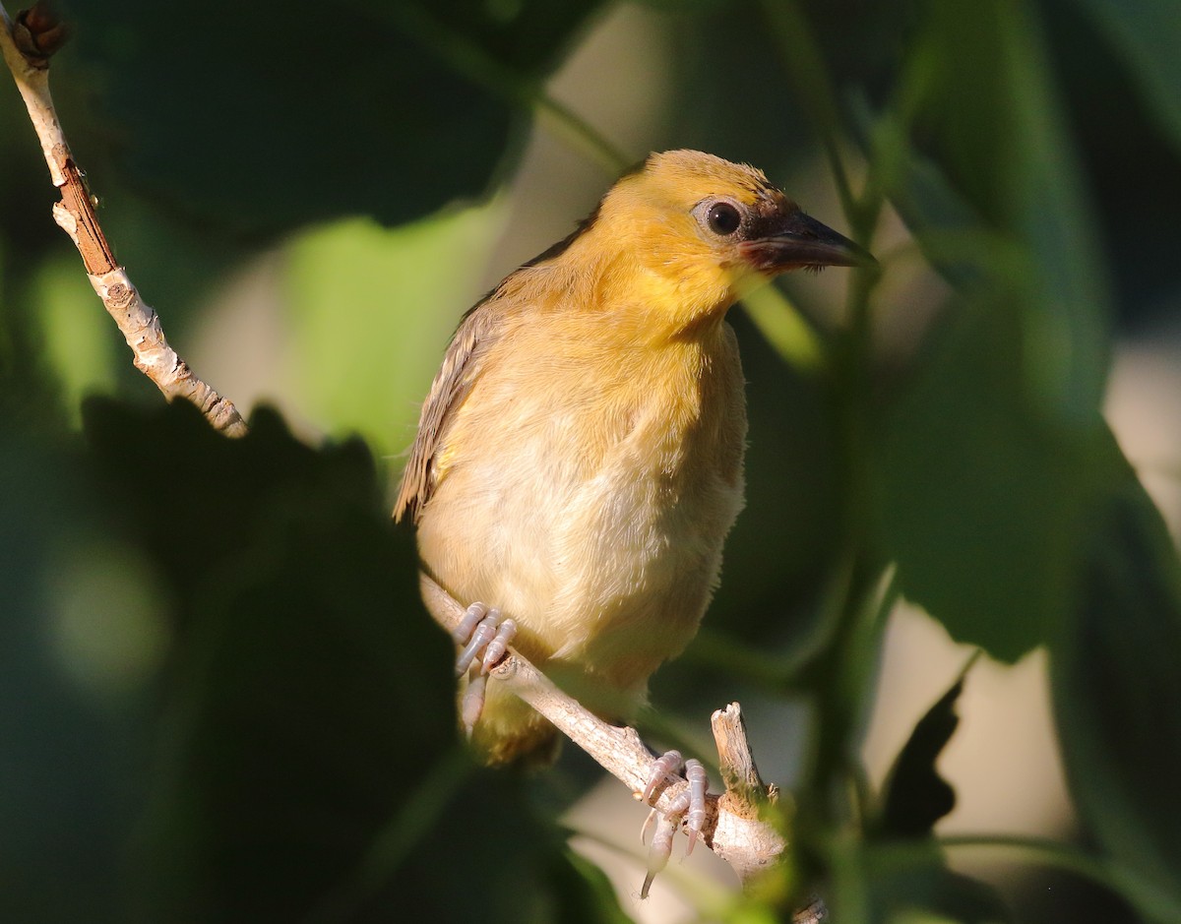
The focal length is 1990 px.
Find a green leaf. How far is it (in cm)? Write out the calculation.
Position in the image: (981, 487)
Endpoints: (957, 302), (1003, 657)
Size in the image = sqrt((1003 - 957)**2 + (657 - 302)**2) = 358 px
Physical size ~ 5.6 cm
Distance = focal length * physical size / size in the image = 1990 * 5.6 / 358 = 31.1 cm
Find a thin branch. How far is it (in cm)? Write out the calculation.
Position in the image: (636, 761)
Endpoints: (423, 598), (784, 846)
Size in the image = sqrt((784 - 423)**2 + (846 - 598)**2) = 438 px
Physical size ~ 7.4 cm
Distance = focal length * physical size / size in the image = 1990 * 7.4 / 438 = 33.6 cm
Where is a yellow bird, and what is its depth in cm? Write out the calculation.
Position in the image: (602, 439)
Endpoints: (479, 751), (711, 154)
Size in the image = sqrt((711 - 479)**2 + (751 - 154)**2) = 640 px
Physical size ~ 13.0 cm
Distance = focal length * physical size / size in the image = 1990 * 13.0 / 640 = 40.4 cm
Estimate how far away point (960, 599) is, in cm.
32.1
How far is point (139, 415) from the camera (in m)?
0.292
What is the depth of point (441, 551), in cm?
40.8
